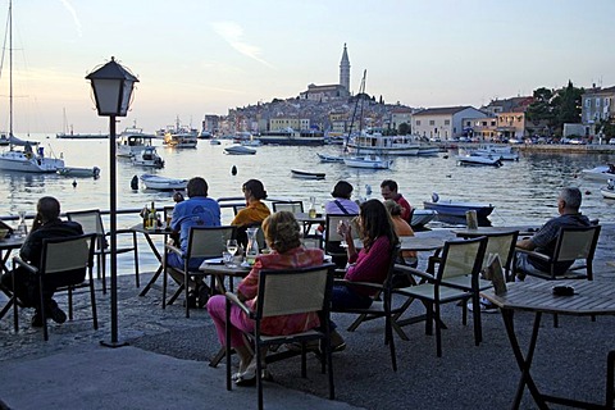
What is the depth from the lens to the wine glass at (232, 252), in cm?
573.4
